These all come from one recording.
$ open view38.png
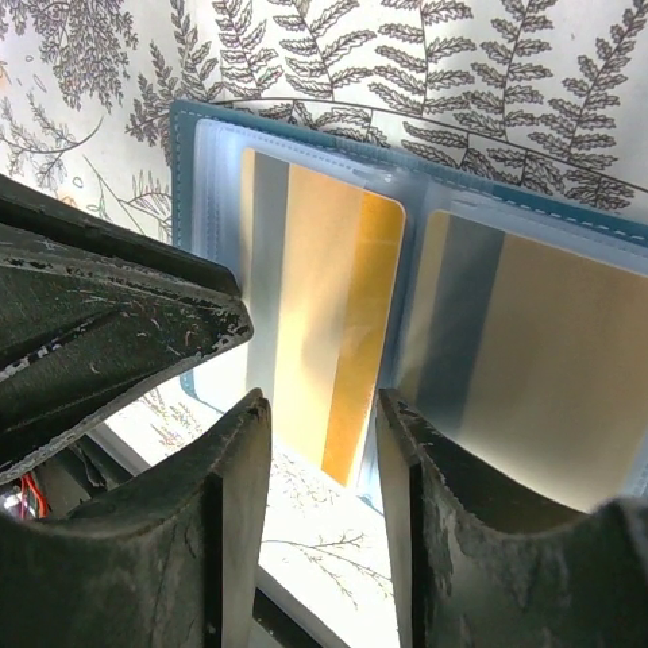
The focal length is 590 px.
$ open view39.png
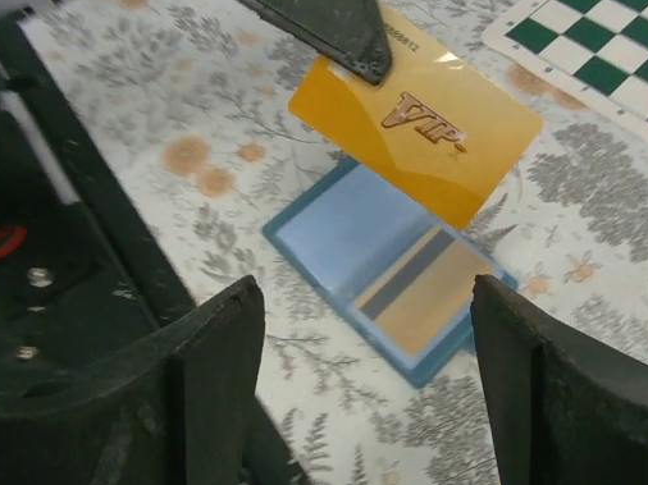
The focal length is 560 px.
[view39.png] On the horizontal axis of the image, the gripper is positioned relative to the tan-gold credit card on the left.
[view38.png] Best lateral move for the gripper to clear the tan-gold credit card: left.
